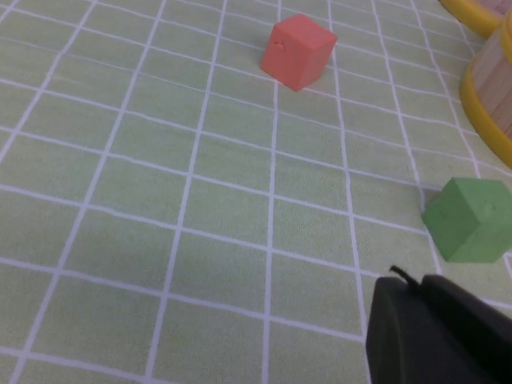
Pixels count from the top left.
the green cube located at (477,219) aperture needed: 52 millimetres.
